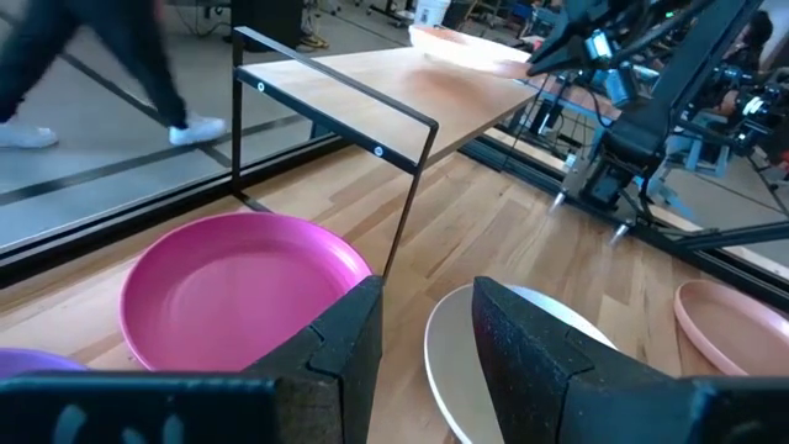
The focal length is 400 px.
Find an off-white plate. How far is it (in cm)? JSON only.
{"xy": [456, 376], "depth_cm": 33.5}
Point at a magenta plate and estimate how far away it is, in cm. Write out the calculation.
Position in the image: (237, 279)
Opposite edges: (134, 354), (312, 224)
Size in pixels = sqrt((312 - 134)^2 + (354 - 224)^2) = 220 px
Actual size: about 18.7 cm
Depth = focal length * actual size / size in pixels = 400 * 18.7 / 220 = 34.0 cm
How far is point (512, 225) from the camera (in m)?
0.567
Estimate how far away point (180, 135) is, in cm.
203.0
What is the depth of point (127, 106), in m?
2.199
